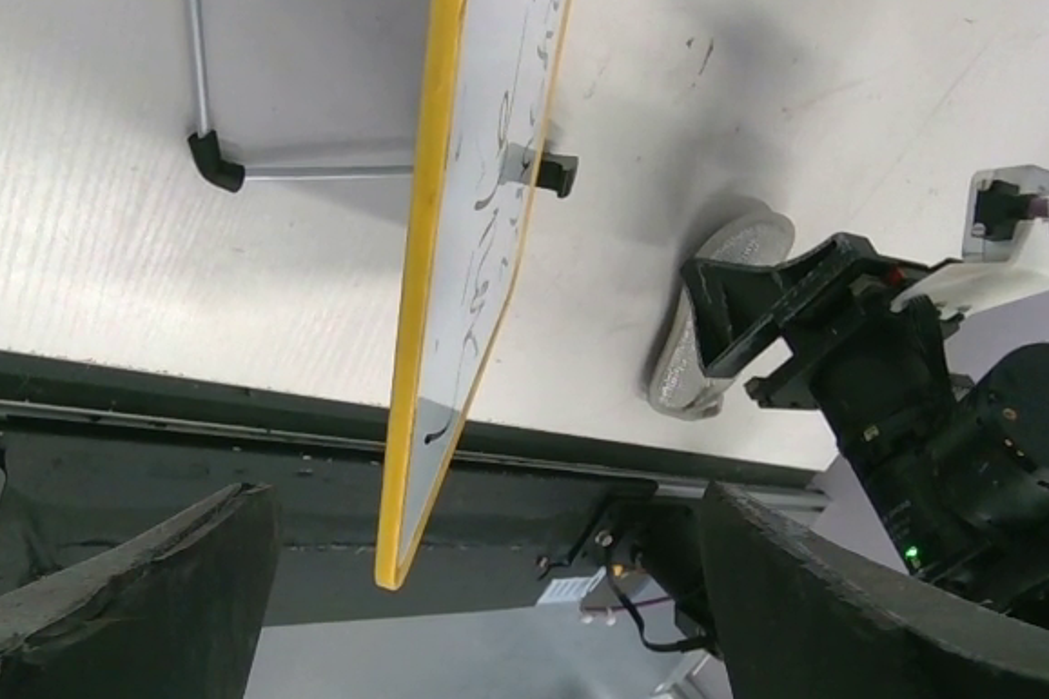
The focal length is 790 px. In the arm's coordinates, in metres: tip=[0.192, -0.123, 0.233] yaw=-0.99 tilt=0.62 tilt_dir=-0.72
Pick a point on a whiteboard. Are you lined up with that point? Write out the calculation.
Whiteboard: at (458, 111)
Going straight down, the gripper lands at: (158, 133)
Gap right in the image ≈ 0.025 m
Gap up in the image ≈ 0.054 m
Image right, in the arm's axes = (cos(yaw), sin(yaw)) = (cos(-0.99), sin(-0.99)) = (0.549, -0.836)
Image up, in the arm's axes = (-sin(yaw), cos(yaw)) = (0.836, 0.549)
Move = gap right × image right + gap up × image up = 0.025 × (0.549, -0.836) + 0.054 × (0.836, 0.549) = (0.059, 0.009) m
Goal = tip + move = (0.192, -0.123) + (0.059, 0.009) = (0.251, -0.114) m
Distance to move = √(0.059² + 0.009²) = 0.060 m
Lined up (within 0.02 m)? 0.060 ≥ 0.02, so no
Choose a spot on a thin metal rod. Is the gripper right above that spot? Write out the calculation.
Thin metal rod: at (202, 113)
Going straight down, the gripper lands at: (158, 133)
Gap right in the image ≈ 0.016 m
Gap up in the image ≈ 0.005 m
Image right, in the arm's axes = (cos(yaw), sin(yaw)) = (cos(-0.99), sin(-0.99)) = (0.549, -0.836)
Image up, in the arm's axes = (-sin(yaw), cos(yaw)) = (0.836, 0.549)
Move = gap right × image right + gap up × image up = 0.016 × (0.549, -0.836) + 0.005 × (0.836, 0.549) = (0.013, -0.011) m
Goal = tip + move = (0.192, -0.123) + (0.013, -0.011) = (0.205, -0.134) m
Distance to move = √(0.013² + (-0.011)²) = 0.017 m
Lined up (within 0.02 m)? 0.017 < 0.02, so yes
